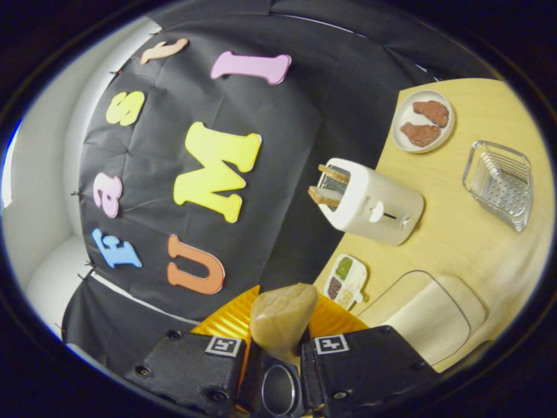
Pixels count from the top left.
In this picture, how far from the camera is the point at [179, 208] in cm? Roughly is fine.
69

In this picture, how far from the camera is the spoon at [282, 316] in cm? Roughly is fine.
7

In this picture, how far from the camera is the toaster at [372, 203] in cm? Roughly is fine.
28

In this picture, how far from the camera is the point at [137, 184] in cm? Roughly is fine.
65

